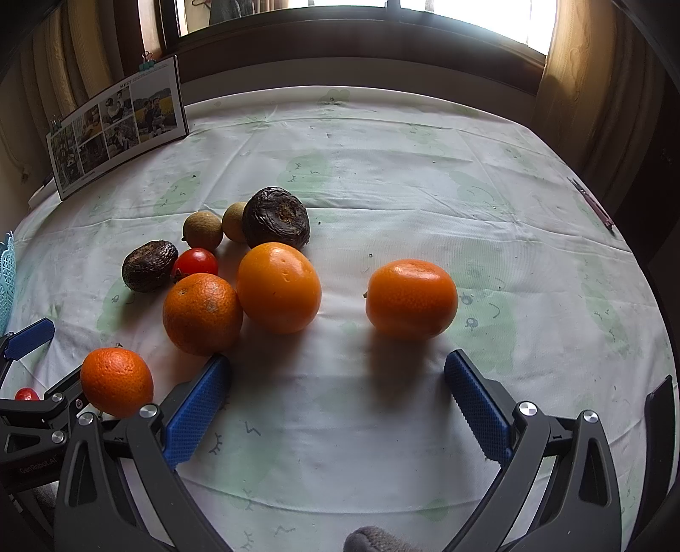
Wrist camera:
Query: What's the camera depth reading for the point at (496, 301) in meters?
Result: About 0.130 meters
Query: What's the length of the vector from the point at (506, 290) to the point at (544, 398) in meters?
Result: About 0.069 meters
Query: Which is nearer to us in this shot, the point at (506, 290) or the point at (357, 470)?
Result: The point at (357, 470)
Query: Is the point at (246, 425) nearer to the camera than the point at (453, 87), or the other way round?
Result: The point at (246, 425)
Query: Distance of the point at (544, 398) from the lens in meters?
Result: About 0.094 meters
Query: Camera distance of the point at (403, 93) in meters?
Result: About 0.332 meters
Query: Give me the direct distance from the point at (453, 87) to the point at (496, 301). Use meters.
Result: About 0.675 meters
